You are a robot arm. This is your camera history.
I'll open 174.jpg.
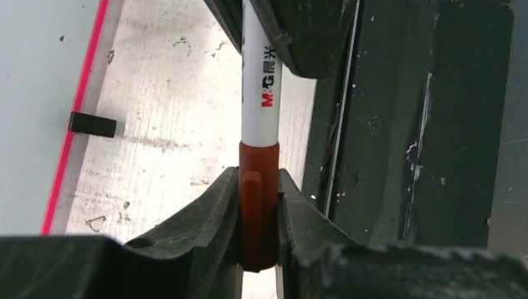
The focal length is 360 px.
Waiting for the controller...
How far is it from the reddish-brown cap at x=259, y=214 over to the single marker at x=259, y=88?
1.4 inches
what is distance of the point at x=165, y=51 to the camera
10.7 inches
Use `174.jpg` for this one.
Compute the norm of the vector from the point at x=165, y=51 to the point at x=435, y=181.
9.3 inches
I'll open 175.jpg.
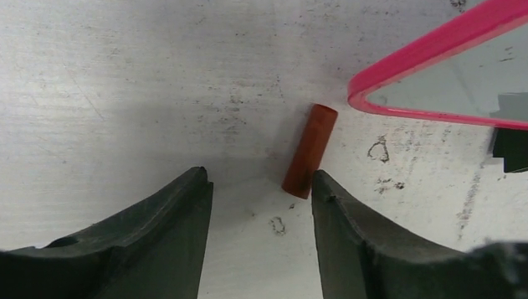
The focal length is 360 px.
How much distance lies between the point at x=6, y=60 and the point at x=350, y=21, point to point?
4.9 inches
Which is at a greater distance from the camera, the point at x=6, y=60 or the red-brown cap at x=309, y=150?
The red-brown cap at x=309, y=150
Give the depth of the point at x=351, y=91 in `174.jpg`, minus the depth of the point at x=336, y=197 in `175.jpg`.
7.1 inches
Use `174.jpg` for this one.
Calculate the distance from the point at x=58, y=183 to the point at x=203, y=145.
3.9 inches
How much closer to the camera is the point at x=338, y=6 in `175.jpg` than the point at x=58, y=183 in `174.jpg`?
4.1 inches
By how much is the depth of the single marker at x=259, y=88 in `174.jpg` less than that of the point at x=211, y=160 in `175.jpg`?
2.5 inches
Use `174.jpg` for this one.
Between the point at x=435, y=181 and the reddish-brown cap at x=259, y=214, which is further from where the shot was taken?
The point at x=435, y=181
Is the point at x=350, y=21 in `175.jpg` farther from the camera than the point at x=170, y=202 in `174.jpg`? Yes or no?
No
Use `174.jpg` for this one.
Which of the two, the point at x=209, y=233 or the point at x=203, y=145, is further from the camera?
The point at x=203, y=145
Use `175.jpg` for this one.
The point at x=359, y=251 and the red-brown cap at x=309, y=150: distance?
3.5 inches
